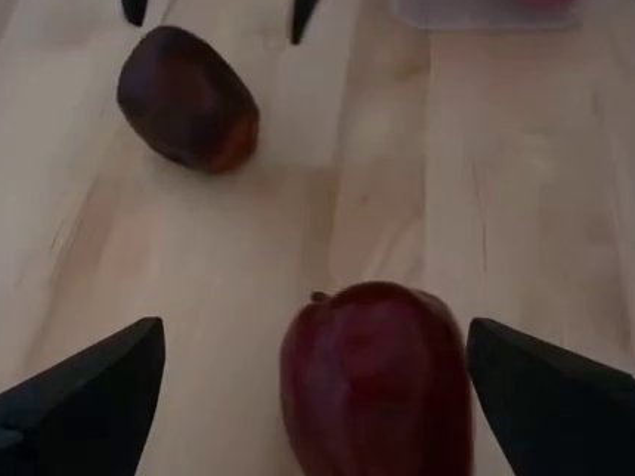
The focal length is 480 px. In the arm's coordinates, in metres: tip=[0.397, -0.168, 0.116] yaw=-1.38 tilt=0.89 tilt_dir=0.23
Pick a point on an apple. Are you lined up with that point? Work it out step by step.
Apple: pixel (372, 398)
Where the gripper would land if it went straight down: (318, 411)
Error right in the image ≈ 0.018 m
Error up in the image ≈ 0.004 m
Image right, in the arm's axes = (cos(yaw), sin(yaw)) = (cos(-1.38), sin(-1.38)) = (0.190, -0.982)
Image up, in the arm's axes = (-sin(yaw), cos(yaw)) = (0.982, 0.190)
Move = error right * image right + error up * image up = 0.018 * (0.190, -0.982) + 0.004 * (0.982, 0.190) = (0.007, -0.017) m
Target = tip + move = (0.397, -0.168) + (0.007, -0.017) = (0.404, -0.185) m
Distance to move = sqrt(0.007^2 + (-0.017)^2) = 0.018 m
Lined up (within 0.02 m)? 0.018 < 0.02, so yes
